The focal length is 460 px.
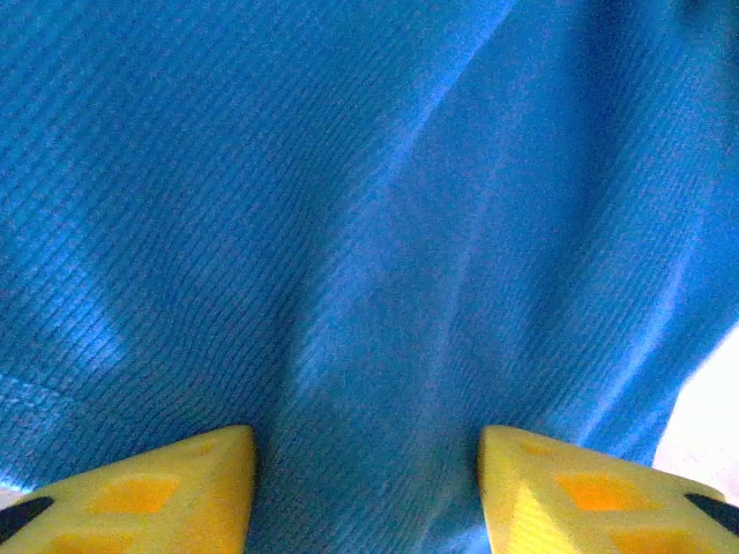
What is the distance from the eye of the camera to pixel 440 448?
0.090 metres

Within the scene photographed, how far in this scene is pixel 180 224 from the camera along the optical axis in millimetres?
73

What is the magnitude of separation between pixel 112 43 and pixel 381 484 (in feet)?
0.272

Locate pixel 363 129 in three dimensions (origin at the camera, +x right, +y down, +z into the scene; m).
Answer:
(0.000, -0.025, 0.076)

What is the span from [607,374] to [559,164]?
0.155ft

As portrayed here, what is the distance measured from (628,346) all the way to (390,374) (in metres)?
0.055

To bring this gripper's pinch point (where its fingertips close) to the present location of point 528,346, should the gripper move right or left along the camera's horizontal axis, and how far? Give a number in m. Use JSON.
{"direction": "right", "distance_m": 0.035}

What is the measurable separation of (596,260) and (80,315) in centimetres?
10.1

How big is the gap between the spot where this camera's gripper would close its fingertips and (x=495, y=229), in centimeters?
5.4

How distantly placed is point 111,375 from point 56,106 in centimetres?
4.1

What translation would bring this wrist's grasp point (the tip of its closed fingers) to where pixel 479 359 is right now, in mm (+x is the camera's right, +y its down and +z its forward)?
(24, -18, 3)

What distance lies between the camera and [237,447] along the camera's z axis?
0.080 meters

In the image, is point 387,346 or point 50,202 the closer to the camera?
point 50,202

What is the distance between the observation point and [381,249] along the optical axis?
0.083 meters

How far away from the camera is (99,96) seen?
0.211 feet

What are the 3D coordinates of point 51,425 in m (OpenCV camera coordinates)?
(-0.050, 0.024, 0.072)

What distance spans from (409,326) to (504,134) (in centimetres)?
4.5

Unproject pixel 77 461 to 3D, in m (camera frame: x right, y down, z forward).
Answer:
(-0.046, 0.030, 0.073)

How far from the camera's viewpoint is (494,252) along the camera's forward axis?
9.8cm

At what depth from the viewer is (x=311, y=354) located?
0.082m

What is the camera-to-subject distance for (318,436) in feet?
0.271

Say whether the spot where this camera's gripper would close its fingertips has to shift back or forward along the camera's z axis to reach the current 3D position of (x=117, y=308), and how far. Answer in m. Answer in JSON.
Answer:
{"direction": "back", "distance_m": 0.020}

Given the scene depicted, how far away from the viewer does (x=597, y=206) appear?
99 millimetres
